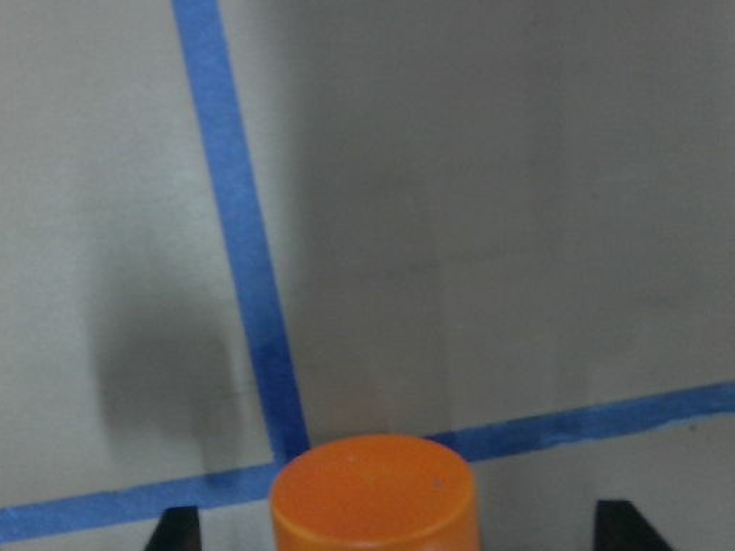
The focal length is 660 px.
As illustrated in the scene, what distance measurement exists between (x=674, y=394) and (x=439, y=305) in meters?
0.07

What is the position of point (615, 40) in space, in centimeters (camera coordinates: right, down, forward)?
(5.8, -5.5, 15.9)

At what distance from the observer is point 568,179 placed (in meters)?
0.17

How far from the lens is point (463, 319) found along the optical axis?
0.556 feet

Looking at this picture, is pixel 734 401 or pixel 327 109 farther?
pixel 734 401

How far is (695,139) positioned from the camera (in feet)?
0.55

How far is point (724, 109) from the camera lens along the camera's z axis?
0.543ft

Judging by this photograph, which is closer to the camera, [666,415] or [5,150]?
[5,150]

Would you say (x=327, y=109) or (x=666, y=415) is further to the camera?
(x=666, y=415)

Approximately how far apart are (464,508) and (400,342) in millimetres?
45

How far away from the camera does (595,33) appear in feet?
0.52

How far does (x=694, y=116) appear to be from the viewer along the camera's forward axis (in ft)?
0.54

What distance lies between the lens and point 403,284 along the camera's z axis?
166 mm

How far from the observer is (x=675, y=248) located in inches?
6.76

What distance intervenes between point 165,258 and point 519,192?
0.09m

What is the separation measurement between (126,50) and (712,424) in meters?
0.18

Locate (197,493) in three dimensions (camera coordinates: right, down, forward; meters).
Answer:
(-0.045, 0.057, 0.171)

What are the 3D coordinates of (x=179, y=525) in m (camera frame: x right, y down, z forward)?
(-0.039, 0.052, 0.135)

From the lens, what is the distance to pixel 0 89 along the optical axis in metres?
0.15

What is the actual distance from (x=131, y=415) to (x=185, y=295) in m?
0.04

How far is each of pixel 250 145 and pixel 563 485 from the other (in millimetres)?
123
